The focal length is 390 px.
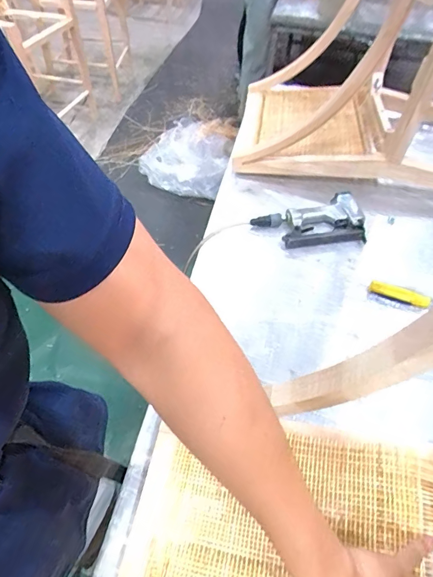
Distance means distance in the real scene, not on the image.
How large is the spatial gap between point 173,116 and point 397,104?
190.0 centimetres

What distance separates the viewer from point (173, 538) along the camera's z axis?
1.560 feet

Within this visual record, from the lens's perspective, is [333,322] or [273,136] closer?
[333,322]

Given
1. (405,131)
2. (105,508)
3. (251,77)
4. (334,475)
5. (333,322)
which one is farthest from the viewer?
(251,77)

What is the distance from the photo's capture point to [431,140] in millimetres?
1142

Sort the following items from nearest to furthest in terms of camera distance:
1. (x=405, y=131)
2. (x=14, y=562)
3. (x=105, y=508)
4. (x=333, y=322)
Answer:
(x=14, y=562) < (x=105, y=508) < (x=333, y=322) < (x=405, y=131)

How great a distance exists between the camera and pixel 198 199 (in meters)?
2.06

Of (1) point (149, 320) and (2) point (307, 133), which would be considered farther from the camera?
(2) point (307, 133)

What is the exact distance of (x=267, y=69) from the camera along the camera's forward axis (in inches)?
77.92

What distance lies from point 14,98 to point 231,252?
633 millimetres

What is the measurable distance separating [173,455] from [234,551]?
136mm

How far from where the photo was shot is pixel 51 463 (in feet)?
1.18

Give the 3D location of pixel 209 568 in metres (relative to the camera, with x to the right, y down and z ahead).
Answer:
(-0.008, 0.327, 0.453)

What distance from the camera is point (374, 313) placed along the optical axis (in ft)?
2.38

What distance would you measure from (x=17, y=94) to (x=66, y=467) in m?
0.33

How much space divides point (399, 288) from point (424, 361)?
0.43 meters

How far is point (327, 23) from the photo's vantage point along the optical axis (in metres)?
1.56

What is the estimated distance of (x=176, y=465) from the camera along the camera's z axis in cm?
52.2

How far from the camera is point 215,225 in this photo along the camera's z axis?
33.52 inches

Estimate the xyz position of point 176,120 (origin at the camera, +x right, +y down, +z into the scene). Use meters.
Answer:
(-0.262, -1.102, 2.540)

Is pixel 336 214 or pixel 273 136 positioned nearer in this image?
pixel 336 214

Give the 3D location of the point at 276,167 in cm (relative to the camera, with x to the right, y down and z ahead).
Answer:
(15.4, -31.0, 98.9)

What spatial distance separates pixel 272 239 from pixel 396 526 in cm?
56.5
